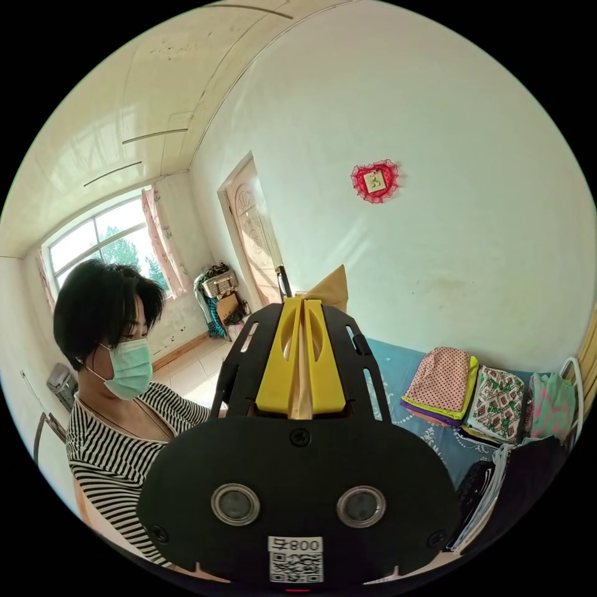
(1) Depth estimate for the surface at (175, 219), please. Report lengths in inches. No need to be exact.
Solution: 85 in
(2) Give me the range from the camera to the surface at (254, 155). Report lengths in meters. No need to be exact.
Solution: 1.13 m
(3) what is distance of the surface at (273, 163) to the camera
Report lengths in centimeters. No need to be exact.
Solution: 106 cm
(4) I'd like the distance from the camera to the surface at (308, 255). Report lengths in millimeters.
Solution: 1288 mm
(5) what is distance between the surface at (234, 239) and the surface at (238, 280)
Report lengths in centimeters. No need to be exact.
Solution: 58 cm
